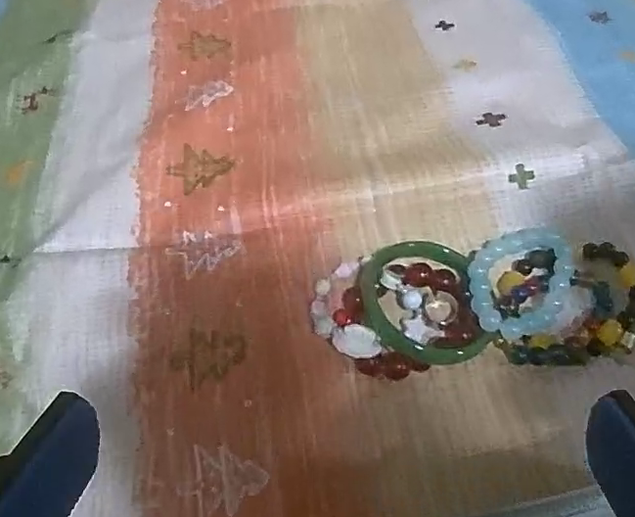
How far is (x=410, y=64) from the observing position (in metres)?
0.429

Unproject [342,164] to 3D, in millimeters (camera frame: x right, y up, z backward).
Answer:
(16, 60, -377)

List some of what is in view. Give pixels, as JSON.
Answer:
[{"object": "pale blue bead bracelet", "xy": [522, 292]}, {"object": "green bangle", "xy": [417, 305]}]

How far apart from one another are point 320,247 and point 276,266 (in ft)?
0.090

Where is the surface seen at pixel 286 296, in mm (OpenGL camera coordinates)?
(-17, -20, -325)

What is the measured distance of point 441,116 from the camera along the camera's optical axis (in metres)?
0.393

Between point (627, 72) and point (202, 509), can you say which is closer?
point (202, 509)

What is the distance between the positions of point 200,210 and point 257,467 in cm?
16.4

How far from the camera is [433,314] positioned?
0.314 meters

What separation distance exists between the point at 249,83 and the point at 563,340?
0.280 m

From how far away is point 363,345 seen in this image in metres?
0.306

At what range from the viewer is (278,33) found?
46.0 centimetres

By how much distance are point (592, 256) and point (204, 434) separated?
23.4 cm

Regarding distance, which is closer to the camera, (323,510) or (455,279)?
(323,510)

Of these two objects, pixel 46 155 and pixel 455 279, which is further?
pixel 46 155

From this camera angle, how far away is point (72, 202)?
37.4 cm

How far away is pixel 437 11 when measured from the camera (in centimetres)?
46.6

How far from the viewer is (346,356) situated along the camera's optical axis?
0.996 feet
